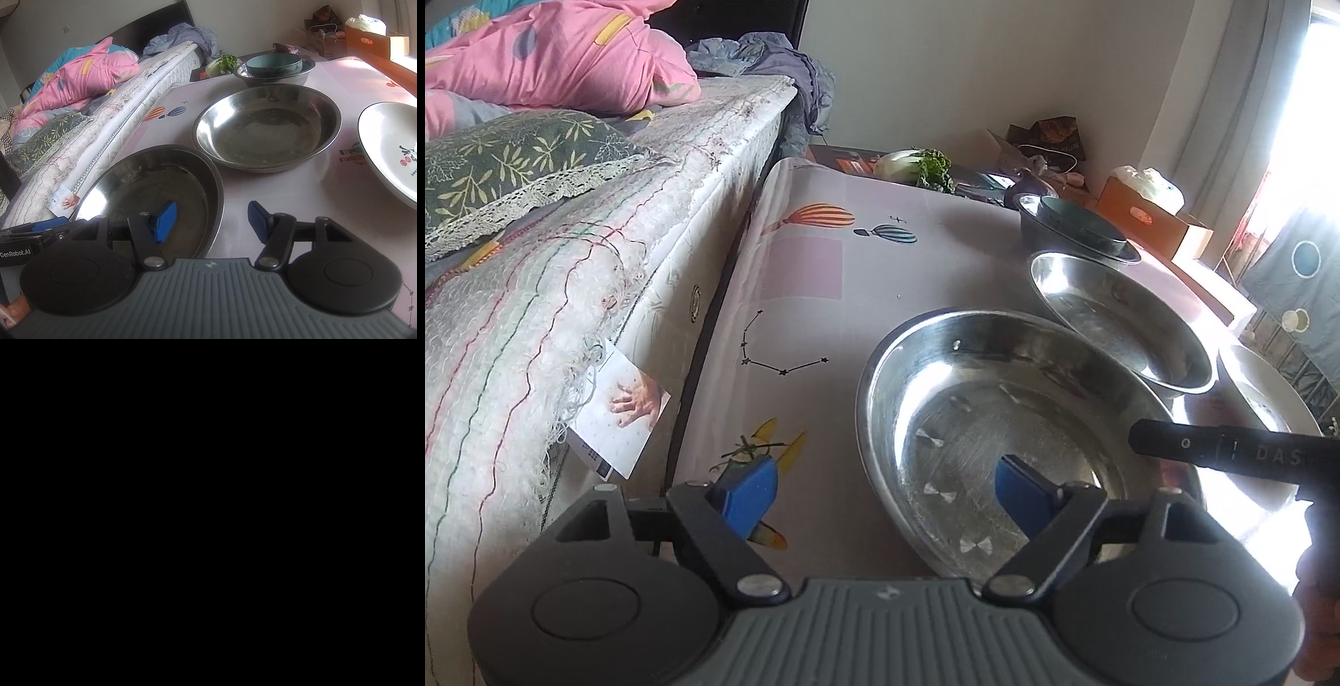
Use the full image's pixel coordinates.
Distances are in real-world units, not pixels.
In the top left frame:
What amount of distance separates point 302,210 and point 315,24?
183.1cm

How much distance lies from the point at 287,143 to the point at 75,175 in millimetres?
394

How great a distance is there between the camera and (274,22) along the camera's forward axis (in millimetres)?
1387

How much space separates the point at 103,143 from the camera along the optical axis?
430 millimetres

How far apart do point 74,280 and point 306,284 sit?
0.227 ft

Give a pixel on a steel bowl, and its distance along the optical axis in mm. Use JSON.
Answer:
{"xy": [275, 73], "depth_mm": 300}

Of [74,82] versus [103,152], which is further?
[74,82]

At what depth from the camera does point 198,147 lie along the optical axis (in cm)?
20.2

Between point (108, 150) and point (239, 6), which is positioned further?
point (239, 6)

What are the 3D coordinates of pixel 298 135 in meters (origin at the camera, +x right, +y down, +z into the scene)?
(0.113, -0.031, 0.232)

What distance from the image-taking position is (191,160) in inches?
7.33

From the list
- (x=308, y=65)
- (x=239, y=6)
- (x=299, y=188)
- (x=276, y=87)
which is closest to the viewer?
(x=299, y=188)

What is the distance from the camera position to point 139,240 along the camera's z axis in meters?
0.068

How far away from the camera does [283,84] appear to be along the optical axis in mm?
278

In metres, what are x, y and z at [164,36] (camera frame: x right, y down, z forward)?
(-0.392, -1.047, 1.380)

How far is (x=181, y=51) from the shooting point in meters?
1.028

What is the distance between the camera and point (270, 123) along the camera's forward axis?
0.268 m

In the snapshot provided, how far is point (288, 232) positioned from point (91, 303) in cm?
7.6
